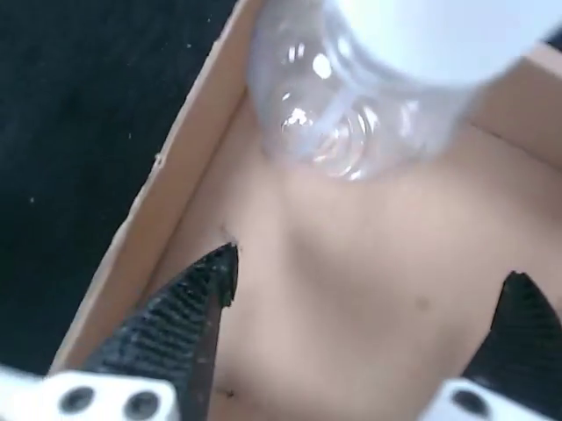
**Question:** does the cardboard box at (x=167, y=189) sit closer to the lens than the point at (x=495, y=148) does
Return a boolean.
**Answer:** True

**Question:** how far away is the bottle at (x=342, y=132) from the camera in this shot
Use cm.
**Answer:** 14.9 cm

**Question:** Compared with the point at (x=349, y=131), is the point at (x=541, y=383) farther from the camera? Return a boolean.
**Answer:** False

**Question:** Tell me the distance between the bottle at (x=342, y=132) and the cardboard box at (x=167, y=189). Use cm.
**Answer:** 6.8 cm

